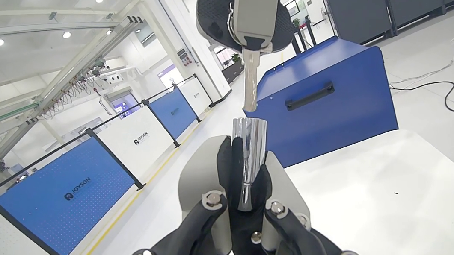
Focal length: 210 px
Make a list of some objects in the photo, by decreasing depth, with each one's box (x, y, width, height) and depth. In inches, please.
- white barrier panel: [178, 77, 33, 38], 232.4 in
- blue barrier panel: [149, 88, 47, 51], 190.7 in
- white barrier panel: [98, 107, 75, 72], 145.4 in
- blue metal box: [246, 37, 152, 130], 23.0 in

